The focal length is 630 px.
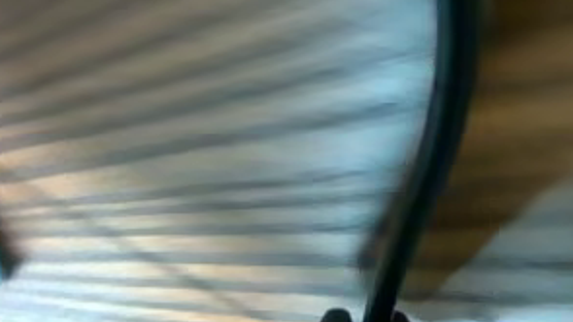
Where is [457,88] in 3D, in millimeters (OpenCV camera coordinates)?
(17, -7, 59)

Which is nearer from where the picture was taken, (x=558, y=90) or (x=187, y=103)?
(x=558, y=90)

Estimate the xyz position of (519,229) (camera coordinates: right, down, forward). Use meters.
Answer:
(0.027, 0.008, 0.072)

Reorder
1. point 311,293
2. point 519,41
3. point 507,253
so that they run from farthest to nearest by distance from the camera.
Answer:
point 311,293 → point 507,253 → point 519,41

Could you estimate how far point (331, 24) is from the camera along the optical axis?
6.2cm

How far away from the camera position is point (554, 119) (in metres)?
0.057

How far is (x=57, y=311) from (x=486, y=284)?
0.154 metres

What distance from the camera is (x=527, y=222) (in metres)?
0.070

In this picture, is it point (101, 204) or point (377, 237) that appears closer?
point (377, 237)

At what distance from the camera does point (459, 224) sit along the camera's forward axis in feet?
0.250

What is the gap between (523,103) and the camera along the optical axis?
58mm

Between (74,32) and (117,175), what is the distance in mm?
33

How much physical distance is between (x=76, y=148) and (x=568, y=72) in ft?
0.275

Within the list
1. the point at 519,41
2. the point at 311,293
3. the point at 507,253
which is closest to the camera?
the point at 519,41

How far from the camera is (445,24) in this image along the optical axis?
55 millimetres

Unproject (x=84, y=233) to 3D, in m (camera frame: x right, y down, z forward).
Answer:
(-0.041, 0.015, 0.140)

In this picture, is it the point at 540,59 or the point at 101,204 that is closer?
the point at 540,59

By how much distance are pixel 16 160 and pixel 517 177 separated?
0.098 metres

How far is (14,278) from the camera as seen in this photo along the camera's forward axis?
196 millimetres

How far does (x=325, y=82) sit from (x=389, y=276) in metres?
0.033

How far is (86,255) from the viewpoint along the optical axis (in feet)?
0.491

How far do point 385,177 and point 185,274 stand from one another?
0.215 feet

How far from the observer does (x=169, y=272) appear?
0.133m
